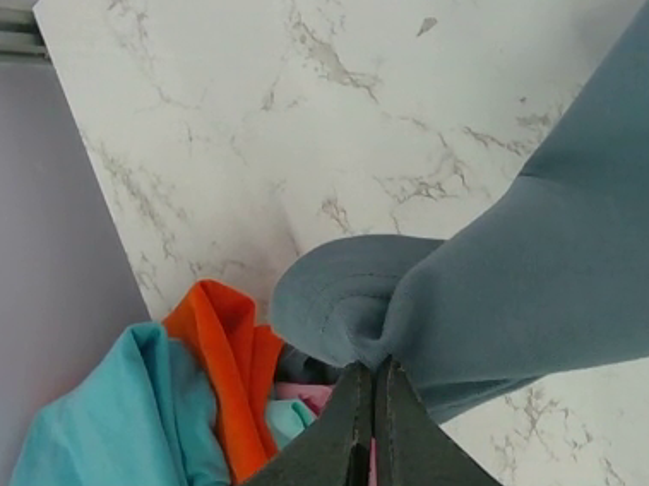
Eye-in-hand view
**Question:** Need to know the nearer one: pixel [302, 365] or pixel [50, 124].
**Answer:** pixel [302, 365]

**Question:** How much more distant from the viewpoint is pixel [48, 12] than pixel [526, 71] (centimeters)?
**Answer:** 20.9 cm

**Question:** Is pixel [372, 337] or pixel [41, 64] the nearer one?
**Answer:** pixel [372, 337]

**Question:** What is the depth value of pixel [17, 238] (centimeters)?
**Answer:** 52.0 cm

**Question:** What is the Euclidean distance between pixel [41, 64] and pixel [17, 238] (centimeters)?
**Answer:** 15.2 cm

**Question:** Checking: how far is pixel [526, 71] from pixel [302, 365] (centimeters)?
**Answer:** 18.9 cm

